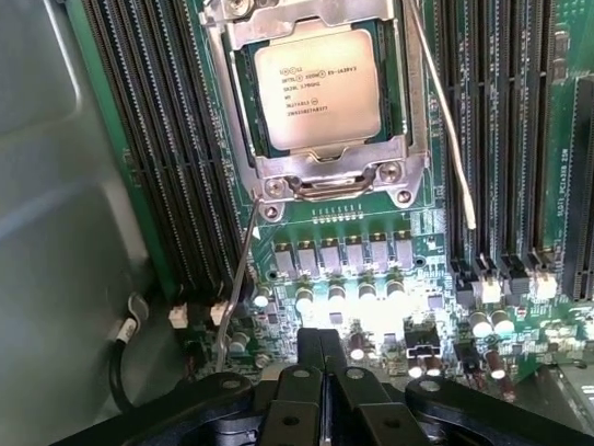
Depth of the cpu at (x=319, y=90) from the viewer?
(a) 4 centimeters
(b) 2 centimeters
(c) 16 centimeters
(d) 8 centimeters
c
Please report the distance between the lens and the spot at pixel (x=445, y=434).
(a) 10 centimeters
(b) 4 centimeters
a
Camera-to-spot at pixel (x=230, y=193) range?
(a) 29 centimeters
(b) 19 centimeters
b
